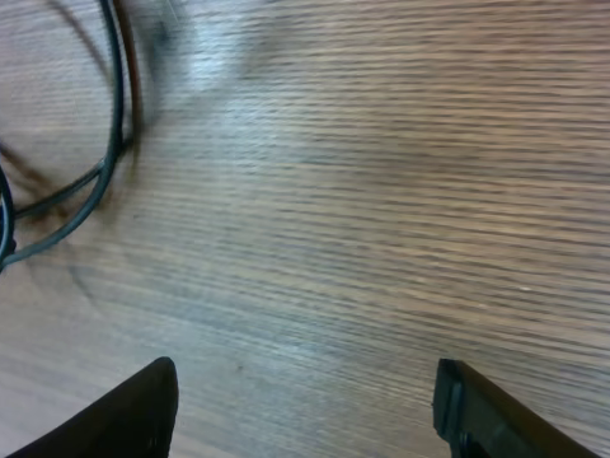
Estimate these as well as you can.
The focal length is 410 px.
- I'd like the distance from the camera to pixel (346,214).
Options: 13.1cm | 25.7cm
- 13.1cm
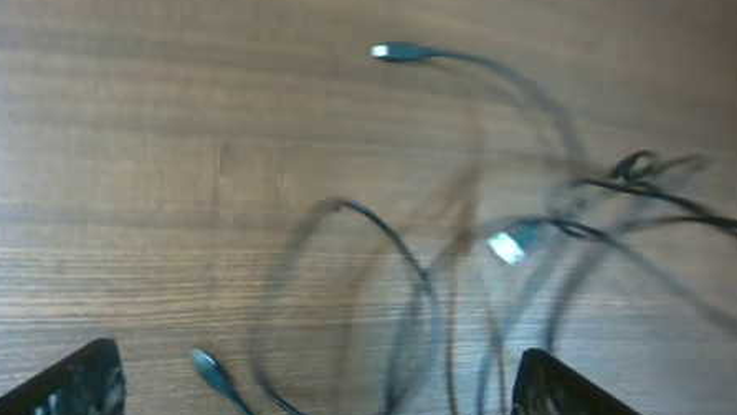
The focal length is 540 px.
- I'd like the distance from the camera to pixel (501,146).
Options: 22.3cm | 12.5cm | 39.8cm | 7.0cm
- 39.8cm
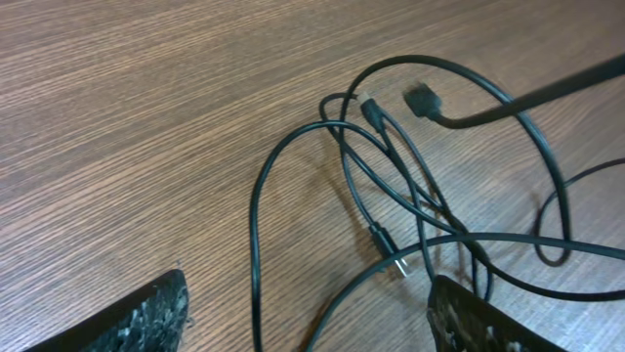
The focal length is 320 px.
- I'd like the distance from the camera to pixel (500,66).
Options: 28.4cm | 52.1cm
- 28.4cm
